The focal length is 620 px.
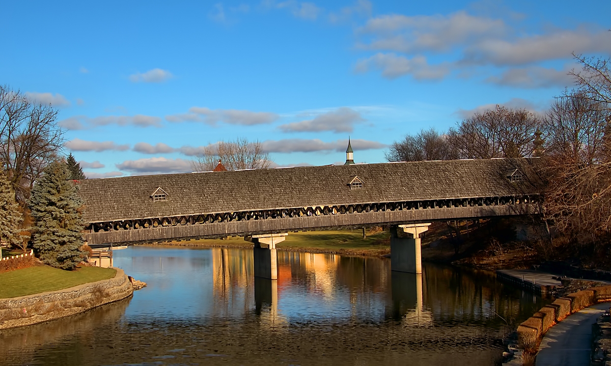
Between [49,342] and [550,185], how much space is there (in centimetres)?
3145

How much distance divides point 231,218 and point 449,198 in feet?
47.7

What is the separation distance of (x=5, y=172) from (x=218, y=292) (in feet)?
52.6

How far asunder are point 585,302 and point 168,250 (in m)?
48.4

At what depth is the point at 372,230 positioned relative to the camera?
225ft

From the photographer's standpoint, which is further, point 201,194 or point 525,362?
point 201,194

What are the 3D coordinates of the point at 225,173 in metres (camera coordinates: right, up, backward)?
(-5.25, 0.60, -40.66)

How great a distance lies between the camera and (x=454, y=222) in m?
58.9

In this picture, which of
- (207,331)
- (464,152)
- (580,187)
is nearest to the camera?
(580,187)

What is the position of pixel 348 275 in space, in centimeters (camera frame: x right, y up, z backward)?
(290, -633, -4244)

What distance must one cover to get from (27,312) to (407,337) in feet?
53.4

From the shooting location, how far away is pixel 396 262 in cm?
4384

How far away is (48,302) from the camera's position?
28047 mm

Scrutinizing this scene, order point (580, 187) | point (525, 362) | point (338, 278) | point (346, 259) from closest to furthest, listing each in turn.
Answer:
1. point (525, 362)
2. point (580, 187)
3. point (338, 278)
4. point (346, 259)

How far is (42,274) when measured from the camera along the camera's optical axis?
30375 millimetres

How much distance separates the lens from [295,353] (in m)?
22.4

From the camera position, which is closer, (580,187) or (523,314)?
(580,187)

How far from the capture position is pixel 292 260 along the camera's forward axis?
53344 mm

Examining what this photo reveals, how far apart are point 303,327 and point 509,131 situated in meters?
45.1

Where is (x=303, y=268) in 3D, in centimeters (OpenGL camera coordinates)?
(-18, -650, -4750)

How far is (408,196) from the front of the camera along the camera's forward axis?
40969 mm

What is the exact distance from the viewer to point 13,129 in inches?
1697

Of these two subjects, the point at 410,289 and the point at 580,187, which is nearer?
the point at 580,187
